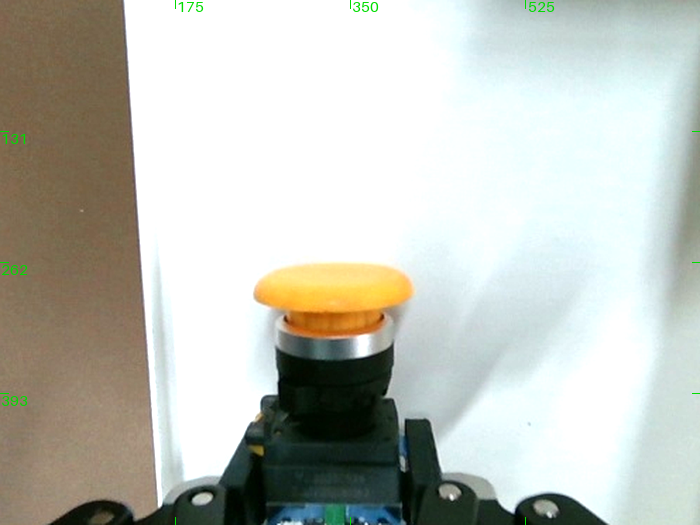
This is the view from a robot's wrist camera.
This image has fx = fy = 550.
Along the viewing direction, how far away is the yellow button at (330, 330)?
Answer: 14.4 cm
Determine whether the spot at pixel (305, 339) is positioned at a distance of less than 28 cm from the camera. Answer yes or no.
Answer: yes
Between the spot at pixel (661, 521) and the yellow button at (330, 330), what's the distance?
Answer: 15.0 cm
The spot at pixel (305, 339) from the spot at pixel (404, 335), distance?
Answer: 5.9 cm
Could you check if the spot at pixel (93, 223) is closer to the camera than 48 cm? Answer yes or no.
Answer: yes
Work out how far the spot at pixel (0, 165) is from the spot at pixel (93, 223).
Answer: 3.8 cm
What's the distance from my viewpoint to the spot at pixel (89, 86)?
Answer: 18.4 cm
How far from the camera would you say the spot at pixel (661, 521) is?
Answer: 19.5 cm
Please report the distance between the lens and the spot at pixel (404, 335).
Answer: 19.0 cm
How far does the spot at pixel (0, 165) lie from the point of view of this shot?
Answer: 19.4 cm
